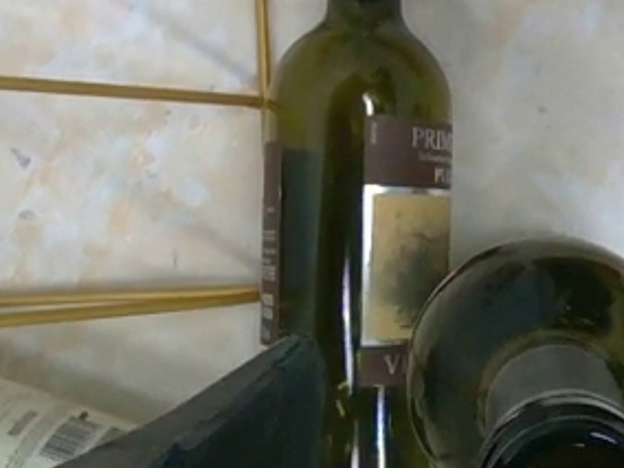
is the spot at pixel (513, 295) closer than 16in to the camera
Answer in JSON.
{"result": true}

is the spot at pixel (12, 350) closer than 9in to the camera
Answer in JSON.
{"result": false}

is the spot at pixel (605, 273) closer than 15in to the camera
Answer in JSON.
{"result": true}

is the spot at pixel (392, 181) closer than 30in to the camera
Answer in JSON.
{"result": true}

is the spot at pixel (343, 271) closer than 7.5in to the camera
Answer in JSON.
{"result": false}

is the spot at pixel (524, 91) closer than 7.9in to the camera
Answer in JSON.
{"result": false}

